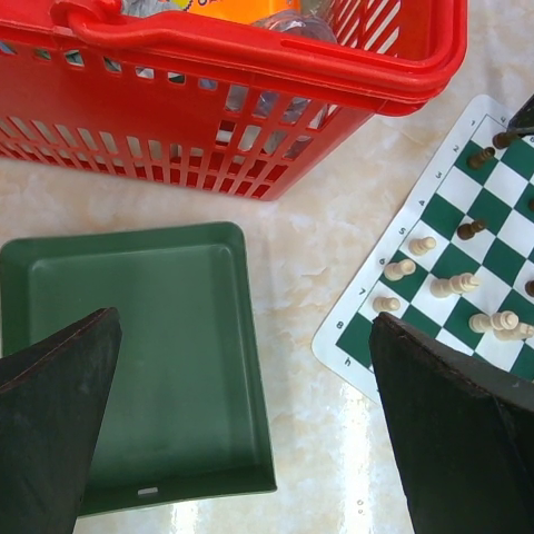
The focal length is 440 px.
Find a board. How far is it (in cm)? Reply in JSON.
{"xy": [521, 249], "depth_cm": 42.5}
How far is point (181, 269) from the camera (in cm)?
38.5
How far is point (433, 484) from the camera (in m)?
0.099
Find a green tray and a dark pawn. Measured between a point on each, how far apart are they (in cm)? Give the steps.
Green tray: at (185, 423), depth ≈ 36.0 cm
Dark pawn: at (474, 161), depth ≈ 43.1 cm
Offset across the image ≈ 36.5 cm
Depth offset = 43.1 − 36.0 = 7.1 cm
Distance = √(offset across the image² + depth offset²) = √(36.5² + 7.1²) = 37.2 cm
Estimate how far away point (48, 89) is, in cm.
24.0
